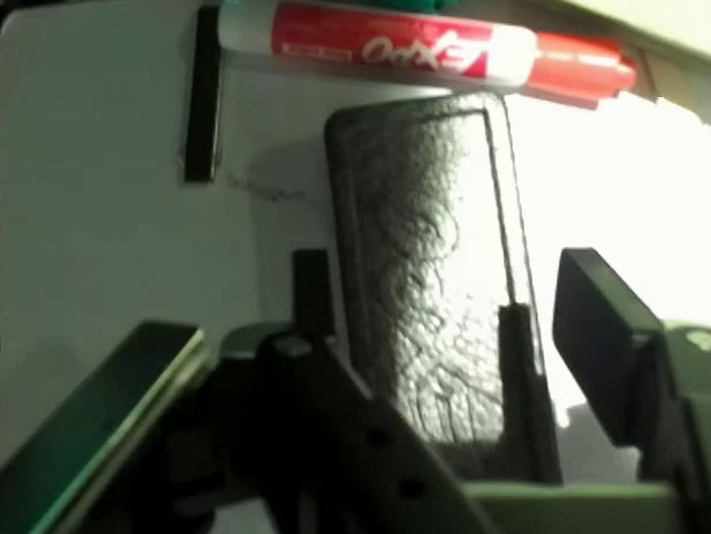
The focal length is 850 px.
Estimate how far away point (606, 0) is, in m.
0.213
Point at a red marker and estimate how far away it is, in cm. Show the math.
Location: (475, 54)
Endpoints: (219, 21), (634, 75)
Span in the image = √((634 - 219)² + (75 - 21)²) = 418 px
Real span ≈ 12.1 cm
Depth = focal length · real span / span in the image = 850 · 12.1 / 418 = 24.6 cm
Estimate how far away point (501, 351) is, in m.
0.228
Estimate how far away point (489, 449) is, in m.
0.222
